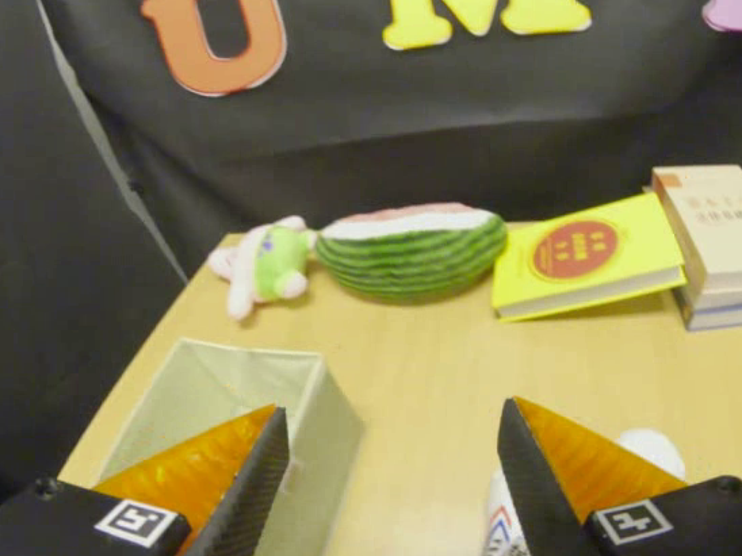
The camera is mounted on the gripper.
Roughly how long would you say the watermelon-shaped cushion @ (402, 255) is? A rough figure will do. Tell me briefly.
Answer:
Approximately 274 millimetres.
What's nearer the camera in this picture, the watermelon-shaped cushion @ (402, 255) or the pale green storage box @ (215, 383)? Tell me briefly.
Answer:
I'd say the pale green storage box.
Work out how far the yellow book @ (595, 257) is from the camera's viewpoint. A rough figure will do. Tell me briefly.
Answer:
I'd estimate 555 millimetres.
